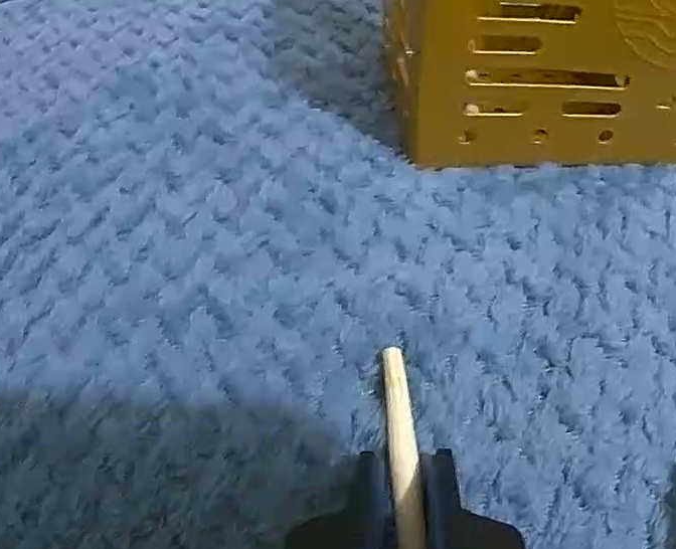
Let me know the depth of the point at x=393, y=253. (Unit: millimeters)

164 mm.

Work out how far the point at x=166, y=354 is from the camera's viewpoint. (Unit: millimeters)

146 mm.

The point at x=639, y=46 and the point at x=483, y=397: distance (millimeters)?

109 mm.

Please estimate how far the point at x=166, y=354 lies from the point at x=461, y=203. (Unit: millimeters)

91 mm.

